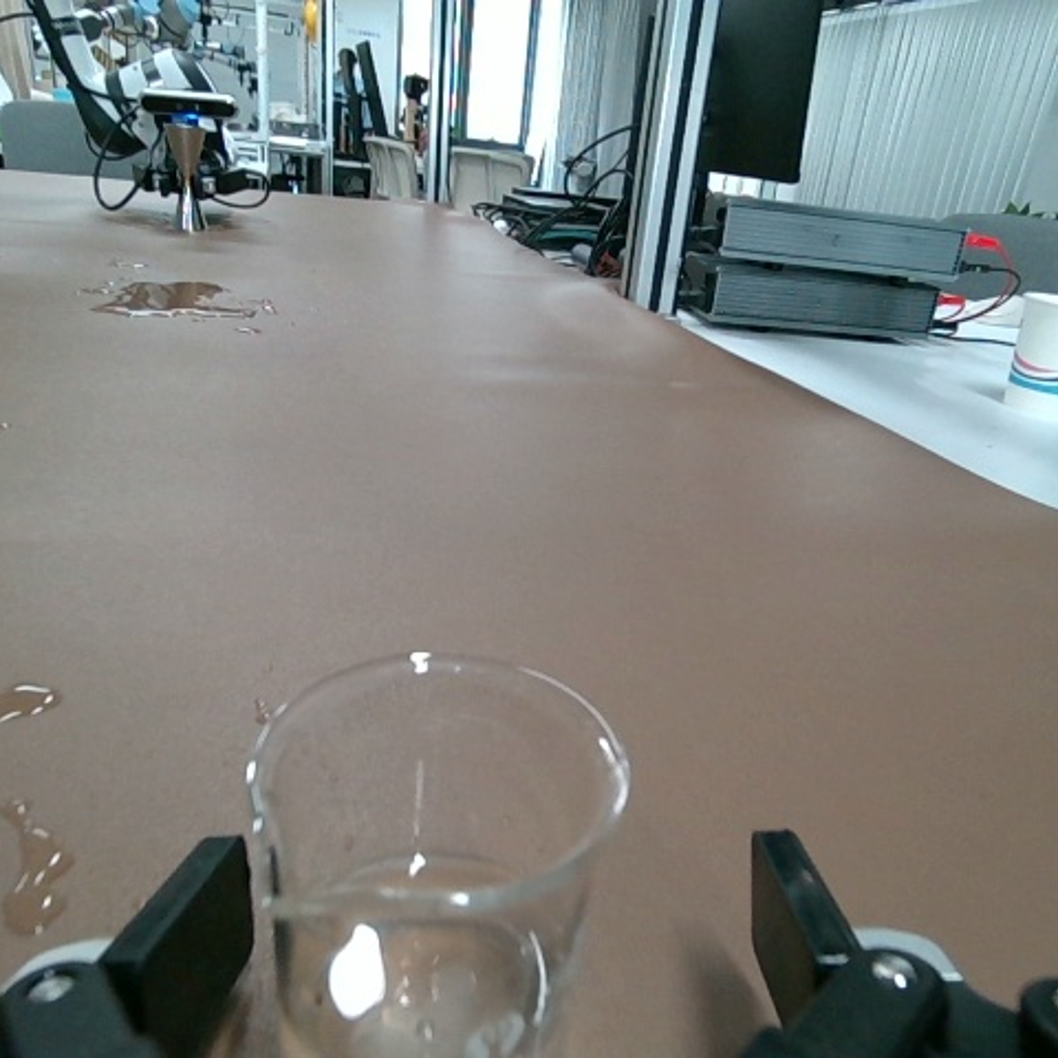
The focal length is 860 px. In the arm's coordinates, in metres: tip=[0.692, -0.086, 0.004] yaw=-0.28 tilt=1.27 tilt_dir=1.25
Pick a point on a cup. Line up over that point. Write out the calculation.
Cup: pixel (439, 794)
Spot straight below the gripper: (499, 883)
Offset right in the picture ≈ -0.015 m
Offset up in the picture ≈ 0.027 m
Picture right, in the arm's axes = (cos(yaw), sin(yaw)) = (cos(-0.28), sin(-0.28)) = (0.961, -0.276)
Picture up, in the arm's axes = (-sin(yaw), cos(yaw)) = (0.276, 0.961)
Move = offset right * picture right + offset up * picture up = -0.015 * (0.961, -0.276) + 0.027 * (0.276, 0.961) = (-0.007, 0.030) m
Goal = tip + move = (0.692, -0.086) + (-0.007, 0.030) = (0.685, -0.056) m
Length of the move = sqrt((-0.007)^2 + 0.030^2) = 0.031 m
Lined up to begin with (within 0.02 m)? 0.031 >= 0.02, so no
